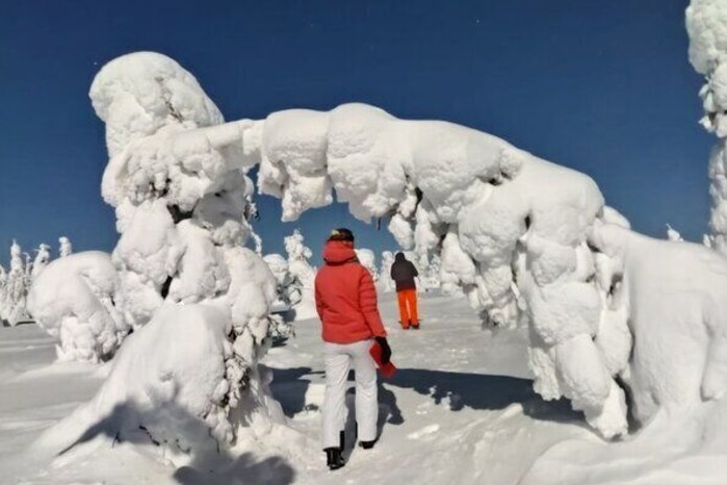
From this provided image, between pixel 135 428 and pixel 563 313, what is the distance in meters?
3.59

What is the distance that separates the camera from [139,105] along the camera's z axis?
6171 millimetres

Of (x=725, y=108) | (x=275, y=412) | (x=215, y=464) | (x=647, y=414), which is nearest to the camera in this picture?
(x=647, y=414)

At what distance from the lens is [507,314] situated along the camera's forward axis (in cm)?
495

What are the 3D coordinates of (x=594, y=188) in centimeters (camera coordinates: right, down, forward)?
(177, -41, 465)

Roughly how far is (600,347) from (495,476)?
3.96 feet

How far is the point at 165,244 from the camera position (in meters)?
5.64

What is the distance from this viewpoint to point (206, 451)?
5.10m

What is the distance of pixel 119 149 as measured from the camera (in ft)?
20.4

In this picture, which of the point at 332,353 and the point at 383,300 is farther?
the point at 383,300

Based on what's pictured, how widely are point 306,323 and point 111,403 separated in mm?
12192

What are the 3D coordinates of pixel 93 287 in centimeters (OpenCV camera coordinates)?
(-501, 84, 1095)

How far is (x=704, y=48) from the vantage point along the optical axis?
10.4 m

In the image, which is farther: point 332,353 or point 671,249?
point 332,353

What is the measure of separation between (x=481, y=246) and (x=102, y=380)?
685 cm

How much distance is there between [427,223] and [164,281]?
262cm

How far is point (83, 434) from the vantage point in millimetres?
5133

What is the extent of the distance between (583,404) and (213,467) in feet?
9.79

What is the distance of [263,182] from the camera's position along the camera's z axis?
533 centimetres

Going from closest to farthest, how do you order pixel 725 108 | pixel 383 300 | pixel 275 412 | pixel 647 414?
pixel 647 414 < pixel 275 412 < pixel 725 108 < pixel 383 300

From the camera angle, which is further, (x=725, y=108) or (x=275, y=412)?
(x=725, y=108)

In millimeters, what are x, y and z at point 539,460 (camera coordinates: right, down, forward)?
(1186, 1471, 4145)

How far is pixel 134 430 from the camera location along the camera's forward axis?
5034 mm
